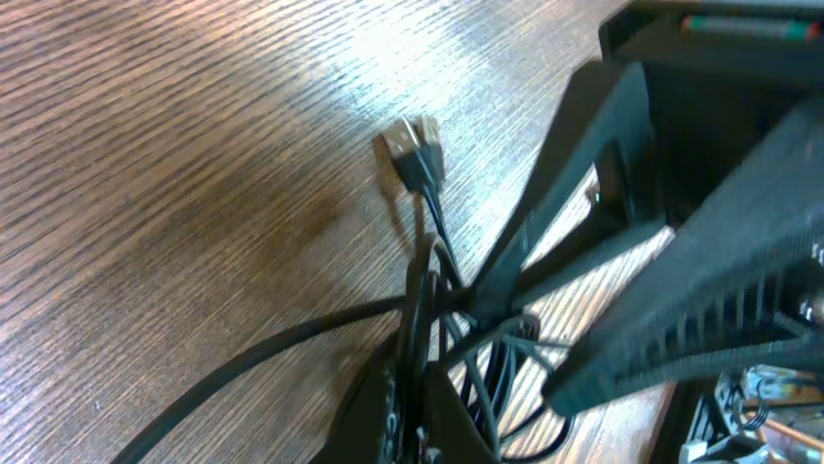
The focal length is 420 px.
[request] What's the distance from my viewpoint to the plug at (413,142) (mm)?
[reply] 173 mm.
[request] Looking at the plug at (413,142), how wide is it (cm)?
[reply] 2.3 cm.
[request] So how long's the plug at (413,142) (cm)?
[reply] 3.2 cm.
